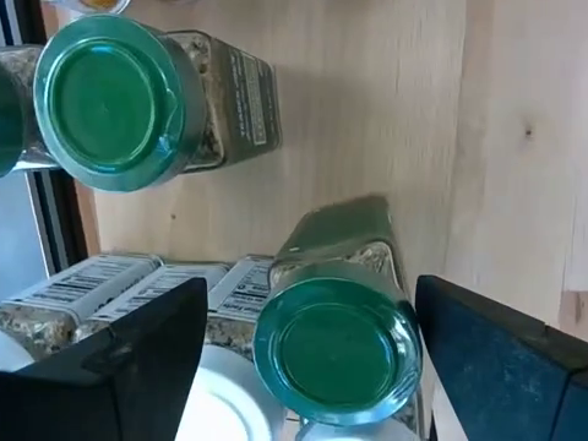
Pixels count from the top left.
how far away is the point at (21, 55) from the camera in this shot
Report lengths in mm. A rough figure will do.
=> Approx. 122 mm
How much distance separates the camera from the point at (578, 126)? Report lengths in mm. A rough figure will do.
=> Approx. 212 mm
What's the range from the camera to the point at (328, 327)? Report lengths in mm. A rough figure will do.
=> Approx. 92 mm
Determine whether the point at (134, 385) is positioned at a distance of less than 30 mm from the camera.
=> Nope
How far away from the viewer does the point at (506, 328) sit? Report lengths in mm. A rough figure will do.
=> Approx. 73 mm
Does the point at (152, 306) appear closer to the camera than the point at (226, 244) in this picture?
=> Yep
